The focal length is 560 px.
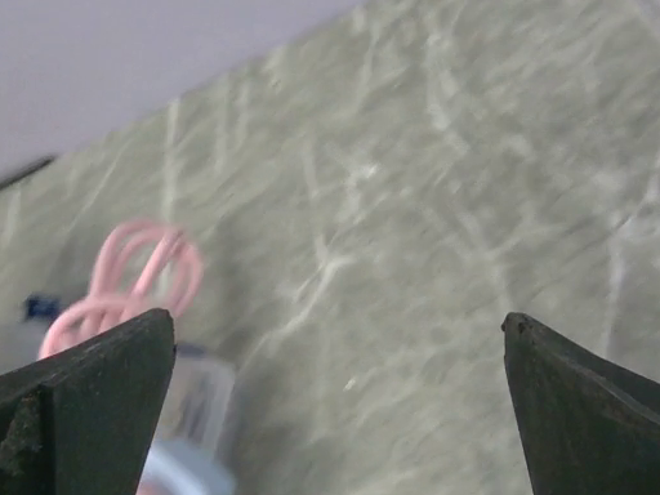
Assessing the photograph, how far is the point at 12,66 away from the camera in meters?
0.392

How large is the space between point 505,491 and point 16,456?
258 mm

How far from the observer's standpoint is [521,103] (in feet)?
1.177

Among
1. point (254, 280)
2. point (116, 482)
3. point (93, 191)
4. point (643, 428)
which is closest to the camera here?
point (643, 428)

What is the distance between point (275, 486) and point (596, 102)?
30.3 centimetres

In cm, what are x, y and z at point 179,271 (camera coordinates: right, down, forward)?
(-9.8, 1.6, 37.2)

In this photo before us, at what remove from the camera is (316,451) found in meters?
0.320

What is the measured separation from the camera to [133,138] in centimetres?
46.0

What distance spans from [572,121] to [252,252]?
22.4 centimetres

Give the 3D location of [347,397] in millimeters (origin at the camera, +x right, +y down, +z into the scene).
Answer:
(11, 88, 326)

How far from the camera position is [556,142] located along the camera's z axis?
1.120 feet

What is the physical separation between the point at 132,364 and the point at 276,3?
354 millimetres

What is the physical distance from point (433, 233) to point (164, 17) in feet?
0.788

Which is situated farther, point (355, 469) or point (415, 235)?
point (415, 235)

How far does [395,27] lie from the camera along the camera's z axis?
0.415 metres

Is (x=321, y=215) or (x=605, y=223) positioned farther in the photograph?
(x=321, y=215)

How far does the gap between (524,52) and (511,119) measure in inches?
2.11

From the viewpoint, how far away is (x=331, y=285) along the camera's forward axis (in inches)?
13.99

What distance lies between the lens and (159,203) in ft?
1.396

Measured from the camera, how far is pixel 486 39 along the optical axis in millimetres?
385

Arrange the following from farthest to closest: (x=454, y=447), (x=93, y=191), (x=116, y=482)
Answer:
(x=93, y=191)
(x=454, y=447)
(x=116, y=482)

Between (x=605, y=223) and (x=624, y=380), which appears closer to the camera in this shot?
(x=624, y=380)

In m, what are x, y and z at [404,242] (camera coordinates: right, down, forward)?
(0.047, -0.003, 0.350)
